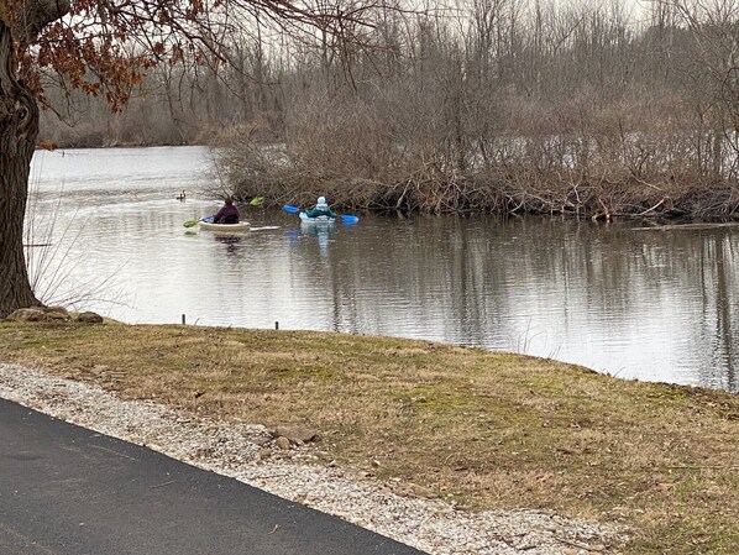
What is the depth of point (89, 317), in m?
14.48
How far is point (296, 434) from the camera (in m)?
7.88
